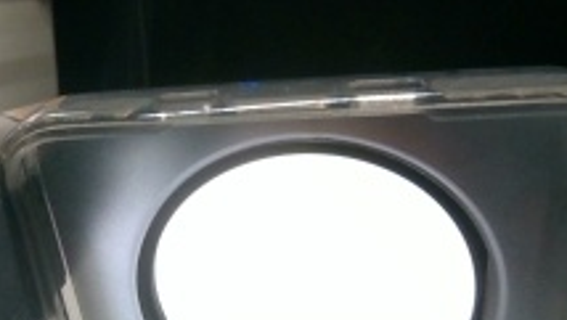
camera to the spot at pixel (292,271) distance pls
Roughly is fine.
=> 84 millimeters.
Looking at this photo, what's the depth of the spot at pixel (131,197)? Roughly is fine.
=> 77 millimeters.
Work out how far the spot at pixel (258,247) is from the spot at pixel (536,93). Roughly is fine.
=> 41 millimeters.
